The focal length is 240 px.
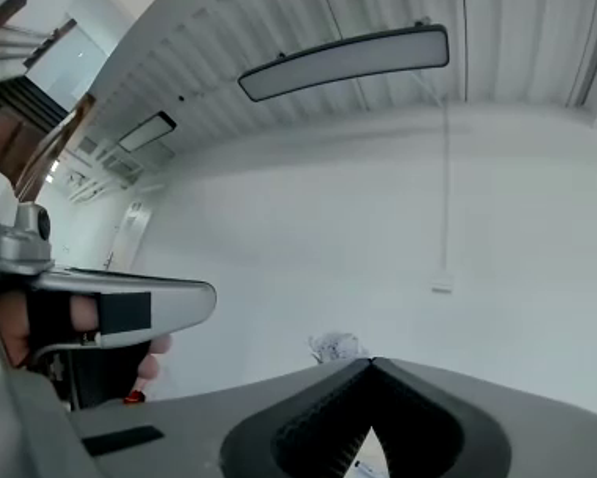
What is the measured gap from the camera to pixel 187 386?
57.06 inches

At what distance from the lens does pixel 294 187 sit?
1.609 metres

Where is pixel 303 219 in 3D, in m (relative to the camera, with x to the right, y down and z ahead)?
(0.030, -0.118, 1.449)

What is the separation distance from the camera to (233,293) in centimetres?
151.9

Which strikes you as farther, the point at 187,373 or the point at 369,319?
the point at 187,373

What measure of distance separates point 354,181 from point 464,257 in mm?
770

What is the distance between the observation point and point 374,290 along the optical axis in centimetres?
104.9

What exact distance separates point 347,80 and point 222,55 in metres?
0.953

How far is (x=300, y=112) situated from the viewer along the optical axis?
73.28 inches

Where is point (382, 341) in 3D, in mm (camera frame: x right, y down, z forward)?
(347, 456, 939)

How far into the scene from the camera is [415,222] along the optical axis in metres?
1.068

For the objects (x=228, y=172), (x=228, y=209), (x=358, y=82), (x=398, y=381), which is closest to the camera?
(x=398, y=381)

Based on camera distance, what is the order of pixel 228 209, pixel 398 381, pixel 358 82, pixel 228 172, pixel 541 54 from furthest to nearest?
pixel 228 172, pixel 228 209, pixel 358 82, pixel 541 54, pixel 398 381

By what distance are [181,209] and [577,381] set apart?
9.868 feet

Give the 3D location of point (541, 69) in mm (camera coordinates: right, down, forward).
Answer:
(1296, -1031, 718)

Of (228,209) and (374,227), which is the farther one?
(228,209)

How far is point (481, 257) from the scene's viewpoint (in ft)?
2.731

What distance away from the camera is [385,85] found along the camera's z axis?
1.369 metres

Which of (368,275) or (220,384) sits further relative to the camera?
(220,384)

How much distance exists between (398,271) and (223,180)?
5.576ft

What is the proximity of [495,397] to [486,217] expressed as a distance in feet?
3.819

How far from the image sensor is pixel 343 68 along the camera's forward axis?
1.035 m

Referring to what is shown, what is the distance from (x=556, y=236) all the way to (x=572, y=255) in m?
0.116
